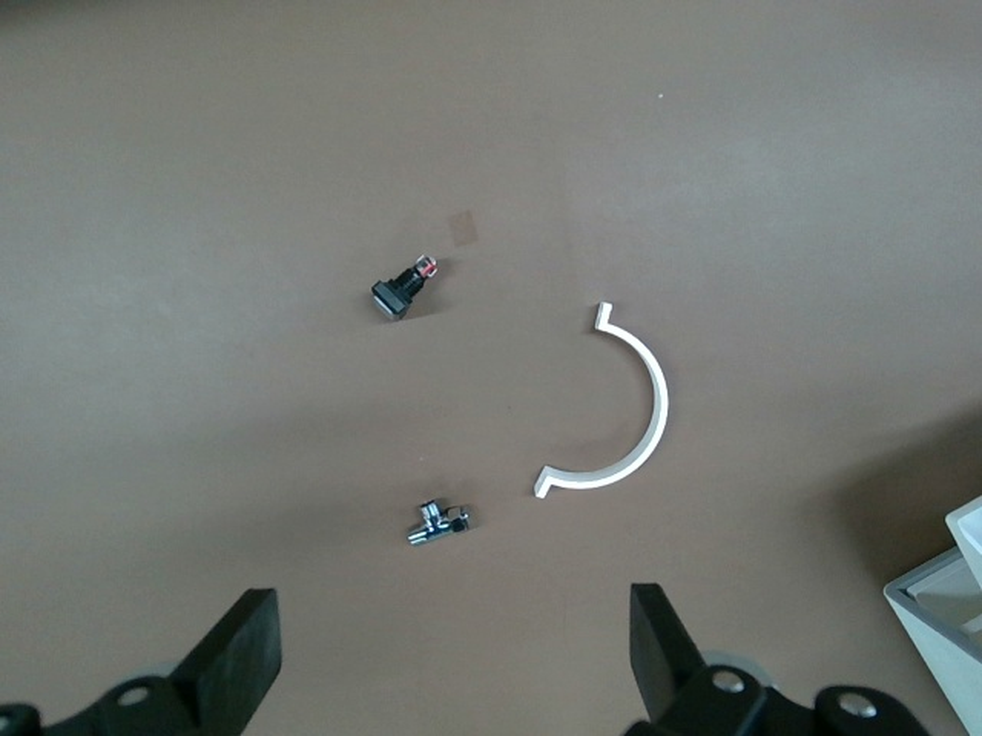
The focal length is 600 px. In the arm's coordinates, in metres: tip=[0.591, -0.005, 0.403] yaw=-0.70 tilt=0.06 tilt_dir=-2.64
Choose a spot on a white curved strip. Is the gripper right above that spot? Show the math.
White curved strip: at (550, 476)
Where the gripper would land: (494, 379)
Error right in the image ≈ 0.052 m
Error up in the image ≈ -0.091 m
Image right, in the arm's axes = (cos(yaw), sin(yaw)) = (cos(-0.70), sin(-0.70)) = (0.765, -0.644)
Image up, in the arm's axes = (-sin(yaw), cos(yaw)) = (0.644, 0.765)
Move = error right · image right + error up · image up = 0.052 · (0.765, -0.644) + (-0.091) · (0.644, 0.765) = (-0.019, -0.103) m
Goal = tip + move = (0.591, -0.005) + (-0.019, -0.103) = (0.572, -0.108) m
Length of the move = √((-0.019)² + (-0.103)²) = 0.105 m
Lined up (within 0.02 m)? 0.105 ≥ 0.02, so no
